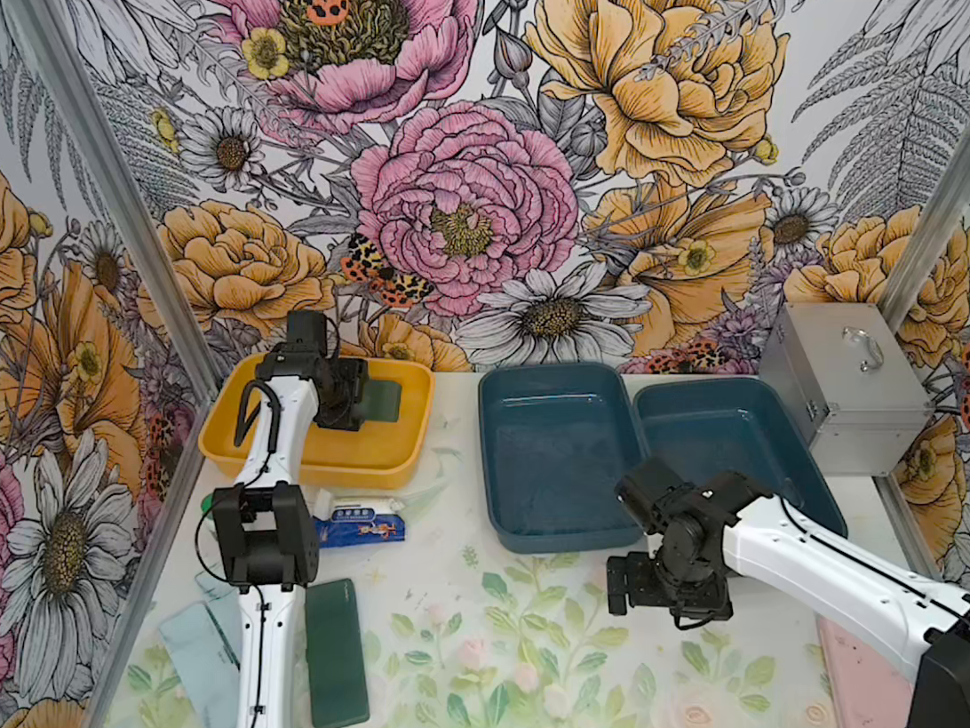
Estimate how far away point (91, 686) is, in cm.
92.2
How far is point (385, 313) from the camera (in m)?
1.164
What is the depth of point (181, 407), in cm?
118.9
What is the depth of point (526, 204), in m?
1.012
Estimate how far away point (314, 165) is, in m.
0.961
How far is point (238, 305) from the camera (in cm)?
115.2
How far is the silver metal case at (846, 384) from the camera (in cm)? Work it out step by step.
Physical span ~ 19.8 cm
Edge pixels: (790, 415), (902, 353)
Span in the image = sqrt((902 - 790)**2 + (415 - 353)**2) = 128 px
Focal length ~ 670 px
Distance = focal length * physical span / span in the image = 670 * 19.8 / 128 = 103.6 cm
